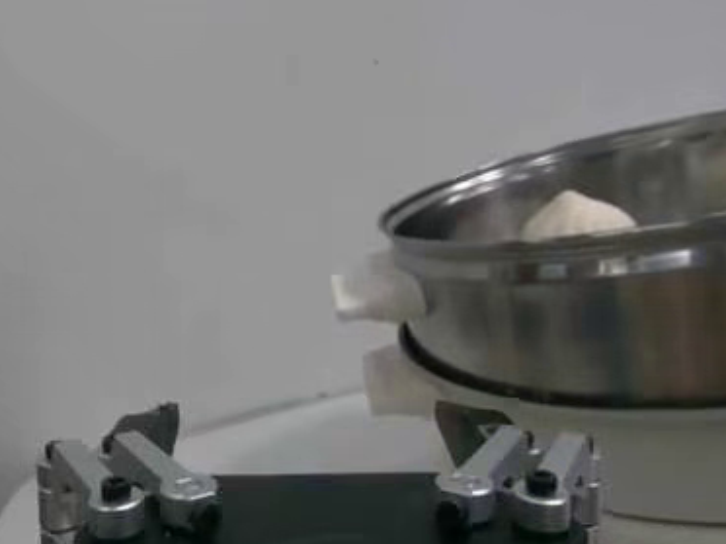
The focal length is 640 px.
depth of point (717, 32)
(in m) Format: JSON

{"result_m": 0.690}

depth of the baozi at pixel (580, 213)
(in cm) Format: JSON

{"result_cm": 42.2}

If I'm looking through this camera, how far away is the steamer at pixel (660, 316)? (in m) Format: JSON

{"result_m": 0.255}

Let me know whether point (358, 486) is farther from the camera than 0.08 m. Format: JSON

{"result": true}

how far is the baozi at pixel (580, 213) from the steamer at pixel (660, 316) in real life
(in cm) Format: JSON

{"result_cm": 17.6}

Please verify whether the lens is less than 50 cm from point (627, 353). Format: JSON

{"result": true}

